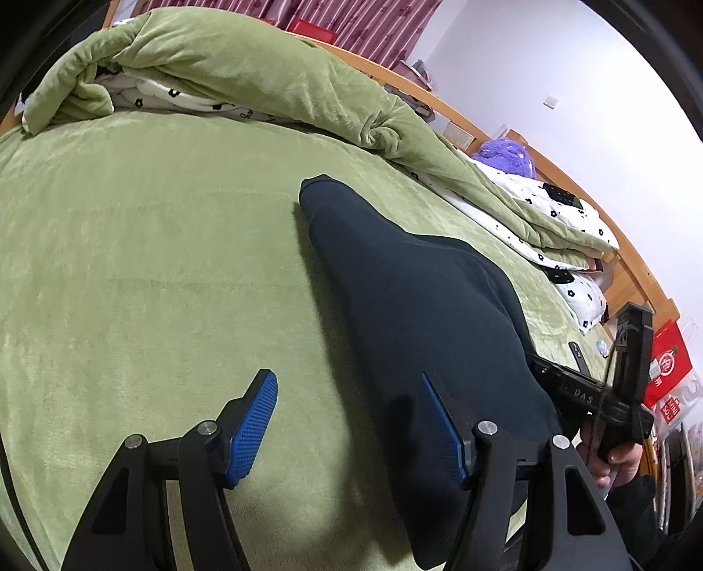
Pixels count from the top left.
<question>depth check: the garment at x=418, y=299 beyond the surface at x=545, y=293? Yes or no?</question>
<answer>no</answer>
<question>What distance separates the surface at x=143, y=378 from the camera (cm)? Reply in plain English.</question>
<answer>The depth is 12.7 cm.</answer>
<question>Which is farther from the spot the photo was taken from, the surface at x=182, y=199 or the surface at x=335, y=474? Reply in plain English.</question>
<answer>The surface at x=182, y=199 is further away.</answer>
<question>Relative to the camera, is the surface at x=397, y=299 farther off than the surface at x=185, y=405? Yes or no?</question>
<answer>yes</answer>
